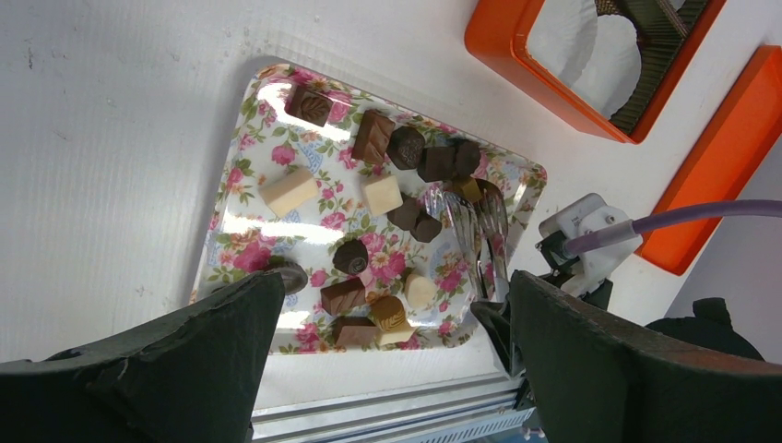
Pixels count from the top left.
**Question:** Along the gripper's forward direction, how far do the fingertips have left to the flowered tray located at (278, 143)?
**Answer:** Around 131 millimeters forward.

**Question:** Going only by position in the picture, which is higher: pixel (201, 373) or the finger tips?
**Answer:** In the picture, the finger tips appear higher than pixel (201, 373).

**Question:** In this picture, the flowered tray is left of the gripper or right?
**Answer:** From what I can see, left.

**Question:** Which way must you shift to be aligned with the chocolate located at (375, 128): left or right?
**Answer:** Pretty sure it's left.

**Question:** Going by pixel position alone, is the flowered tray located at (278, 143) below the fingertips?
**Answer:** No.

